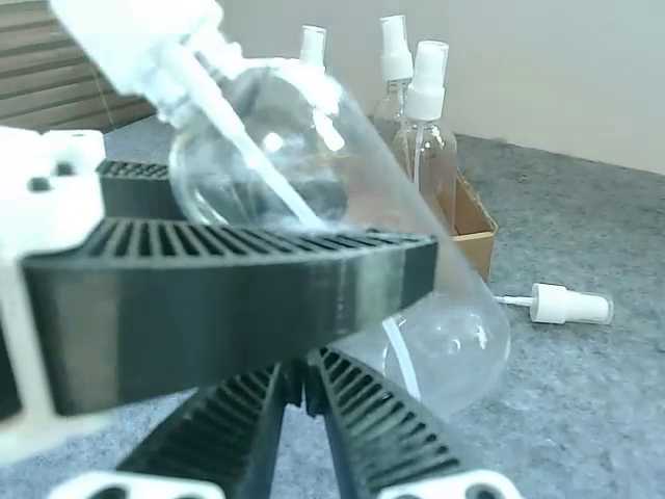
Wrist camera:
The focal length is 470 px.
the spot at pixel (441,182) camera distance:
30.1cm
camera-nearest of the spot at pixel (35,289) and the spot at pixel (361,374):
The spot at pixel (35,289)
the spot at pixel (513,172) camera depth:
42.7cm
